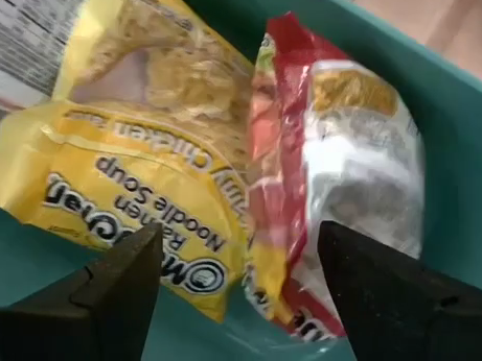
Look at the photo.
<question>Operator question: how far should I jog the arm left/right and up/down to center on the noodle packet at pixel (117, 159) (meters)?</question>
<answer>left 0.050, then up 0.012</answer>
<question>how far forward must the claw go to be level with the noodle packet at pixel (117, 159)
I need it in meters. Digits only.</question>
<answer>0.043</answer>
